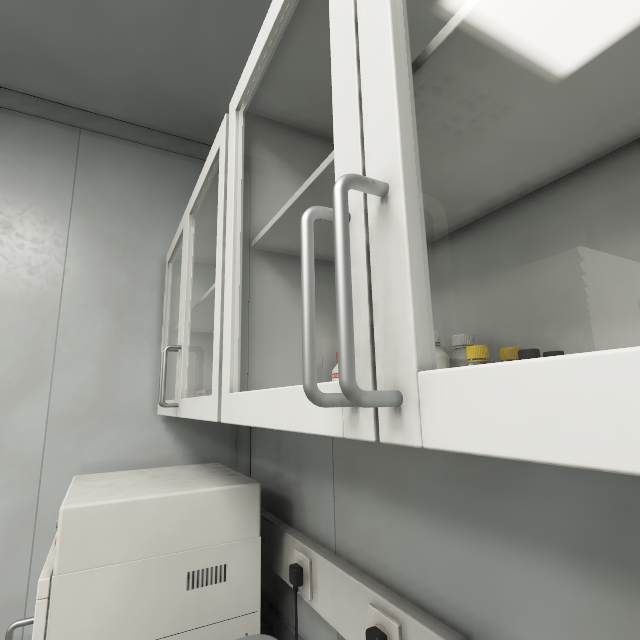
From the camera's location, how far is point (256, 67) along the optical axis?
586 millimetres

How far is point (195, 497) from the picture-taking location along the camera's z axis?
35.37 inches

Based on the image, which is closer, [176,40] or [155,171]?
[176,40]

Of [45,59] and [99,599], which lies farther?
[45,59]

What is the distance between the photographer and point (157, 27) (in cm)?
107.7

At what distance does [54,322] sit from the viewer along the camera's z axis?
4.087 feet

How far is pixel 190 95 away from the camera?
4.318 feet

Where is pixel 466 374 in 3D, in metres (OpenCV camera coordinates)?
(0.073, 0.027, 0.197)

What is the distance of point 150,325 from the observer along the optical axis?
4.522 feet

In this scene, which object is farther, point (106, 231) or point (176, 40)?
point (106, 231)

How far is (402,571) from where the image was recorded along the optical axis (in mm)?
684

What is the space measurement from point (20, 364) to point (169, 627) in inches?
33.60

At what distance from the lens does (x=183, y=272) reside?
1.041m

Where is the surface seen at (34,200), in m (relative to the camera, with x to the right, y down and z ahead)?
(-0.928, -0.388, 1.284)

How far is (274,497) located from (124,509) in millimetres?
480

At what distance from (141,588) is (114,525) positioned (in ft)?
0.466

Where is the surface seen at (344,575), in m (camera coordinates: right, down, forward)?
(0.048, 0.503, 0.778)

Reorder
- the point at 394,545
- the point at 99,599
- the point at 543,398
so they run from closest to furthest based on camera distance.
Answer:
the point at 543,398 → the point at 394,545 → the point at 99,599

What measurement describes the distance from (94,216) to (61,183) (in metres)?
0.143

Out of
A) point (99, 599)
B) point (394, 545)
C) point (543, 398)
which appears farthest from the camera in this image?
point (99, 599)

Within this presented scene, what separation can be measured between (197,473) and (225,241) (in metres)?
0.740

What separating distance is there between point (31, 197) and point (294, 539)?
1319 millimetres

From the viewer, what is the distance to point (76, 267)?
130.4 centimetres
